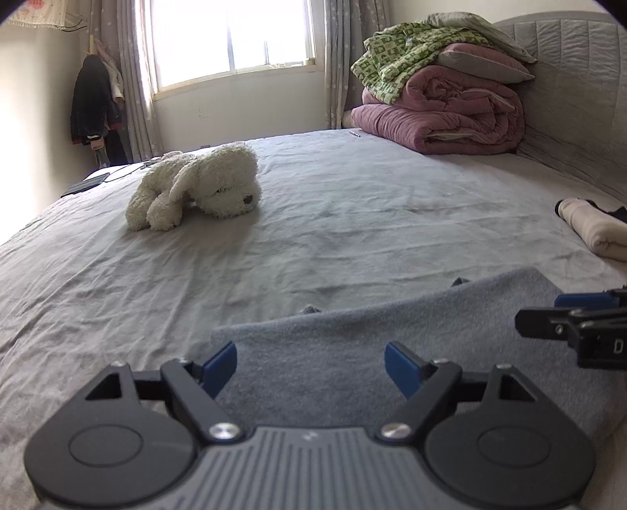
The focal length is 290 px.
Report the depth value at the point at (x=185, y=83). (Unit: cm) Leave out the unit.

183

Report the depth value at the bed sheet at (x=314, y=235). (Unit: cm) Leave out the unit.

37

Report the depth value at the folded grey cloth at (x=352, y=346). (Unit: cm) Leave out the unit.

19

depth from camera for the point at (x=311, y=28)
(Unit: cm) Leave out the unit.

170

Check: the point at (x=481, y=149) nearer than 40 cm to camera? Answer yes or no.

No.

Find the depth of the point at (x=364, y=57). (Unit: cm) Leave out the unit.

94

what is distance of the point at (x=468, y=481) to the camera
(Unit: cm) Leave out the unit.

4

